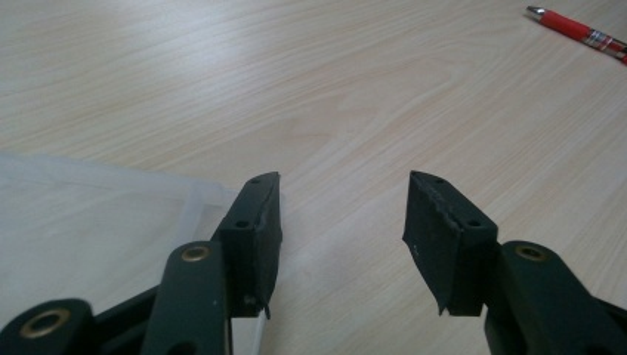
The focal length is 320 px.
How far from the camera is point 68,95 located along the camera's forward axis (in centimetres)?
19.4

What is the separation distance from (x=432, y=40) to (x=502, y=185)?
5.51 inches

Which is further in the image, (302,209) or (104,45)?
(104,45)

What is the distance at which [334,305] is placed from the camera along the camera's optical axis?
0.144m

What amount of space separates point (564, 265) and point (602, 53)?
322 mm

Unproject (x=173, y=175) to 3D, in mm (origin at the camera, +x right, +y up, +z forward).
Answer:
(-75, 1, 172)

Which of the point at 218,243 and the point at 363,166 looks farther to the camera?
the point at 363,166

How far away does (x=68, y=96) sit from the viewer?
0.193 metres

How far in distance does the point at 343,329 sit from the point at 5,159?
7.57 inches

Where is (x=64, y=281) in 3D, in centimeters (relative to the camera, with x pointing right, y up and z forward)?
(-10.9, -4.5, 13.9)

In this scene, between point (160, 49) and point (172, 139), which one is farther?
point (160, 49)

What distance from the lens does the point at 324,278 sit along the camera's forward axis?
0.493ft

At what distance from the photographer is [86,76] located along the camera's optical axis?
20.4cm

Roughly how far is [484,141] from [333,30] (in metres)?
0.143

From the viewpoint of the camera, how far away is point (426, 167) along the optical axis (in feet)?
0.628

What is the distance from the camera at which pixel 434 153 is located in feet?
0.650

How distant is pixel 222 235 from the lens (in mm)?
74
